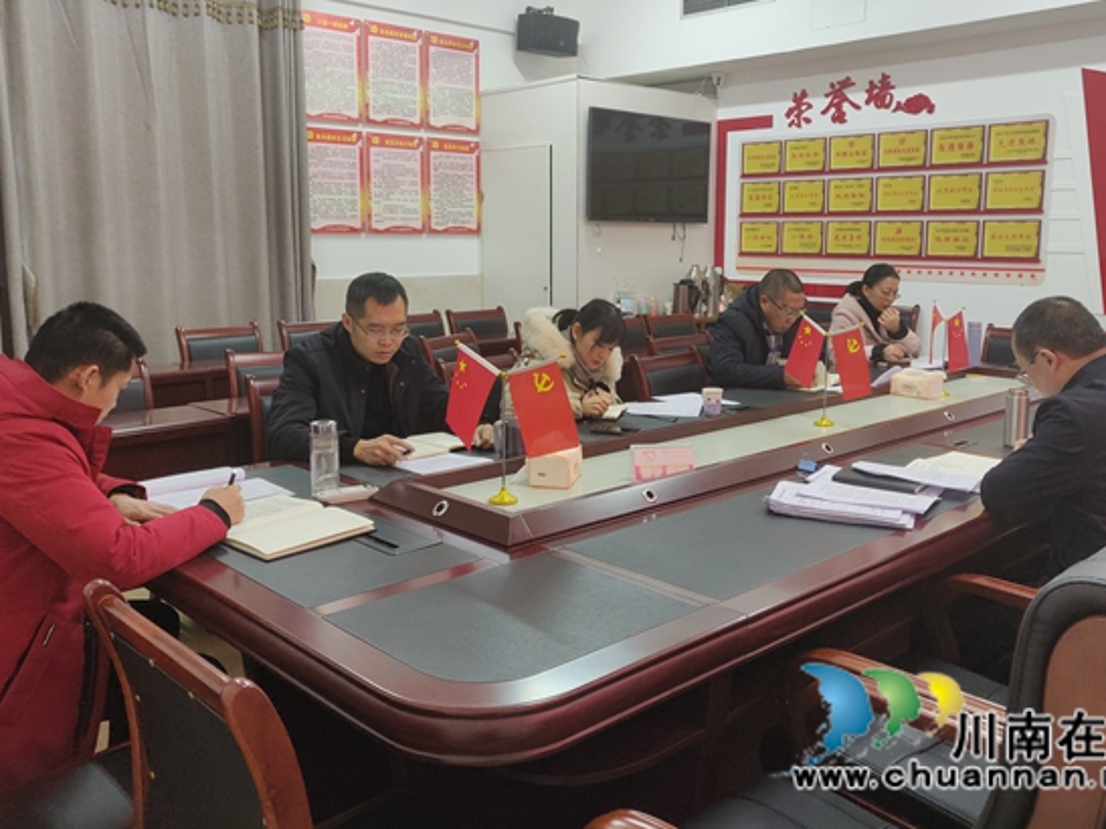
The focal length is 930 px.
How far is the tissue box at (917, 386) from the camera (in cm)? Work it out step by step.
Edge pixels: (889, 381), (944, 385)
Physical size ≈ 20.8 cm
Apparent size = √((944 − 889)² + (385 − 381)²) = 55 px
Distance from the camera = focal length × physical size / apparent size = 930 × 20.8 / 55 = 351.7 cm
